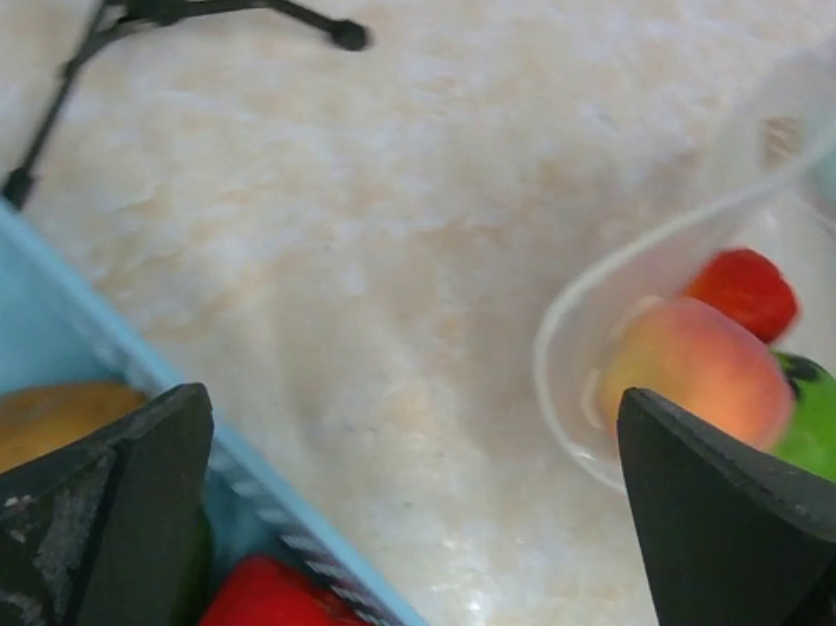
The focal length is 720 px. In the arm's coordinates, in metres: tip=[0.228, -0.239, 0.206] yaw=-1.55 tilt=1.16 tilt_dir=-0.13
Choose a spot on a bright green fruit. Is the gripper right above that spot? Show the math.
Bright green fruit: pixel (815, 445)
Spot straight below the gripper: (273, 464)
Offset right in the picture: about 0.231 m
Offset up in the picture: about 0.007 m
Picture right, in the arm's axes = (cos(yaw), sin(yaw)) = (cos(-1.55), sin(-1.55)) = (0.021, -1.000)
Picture up, in the arm's axes = (-sin(yaw), cos(yaw)) = (1.000, 0.021)
Move = offset right * picture right + offset up * picture up = 0.231 * (0.021, -1.000) + 0.007 * (1.000, 0.021) = (0.012, -0.231) m
Goal = tip + move = (0.228, -0.239) + (0.012, -0.231) = (0.240, -0.470) m
Distance to move = sqrt(0.012^2 + (-0.231)^2) = 0.231 m
Lined up (within 0.02 m)? 0.231 >= 0.02, so no
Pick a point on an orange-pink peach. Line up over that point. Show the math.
Orange-pink peach: pixel (688, 356)
Spot straight below the gripper: (273, 464)
Offset right in the picture: about 0.145 m
Offset up in the picture: about 0.038 m
Picture right, in the arm's axes = (cos(yaw), sin(yaw)) = (cos(-1.55), sin(-1.55)) = (0.021, -1.000)
Picture up, in the arm's axes = (-sin(yaw), cos(yaw)) = (1.000, 0.021)
Move = offset right * picture right + offset up * picture up = 0.145 * (0.021, -1.000) + 0.038 * (1.000, 0.021) = (0.041, -0.144) m
Goal = tip + move = (0.228, -0.239) + (0.041, -0.144) = (0.269, -0.383) m
Distance to move = sqrt(0.041^2 + (-0.144)^2) = 0.150 m
Lined up to begin with (within 0.02 m)? 0.150 >= 0.02, so no
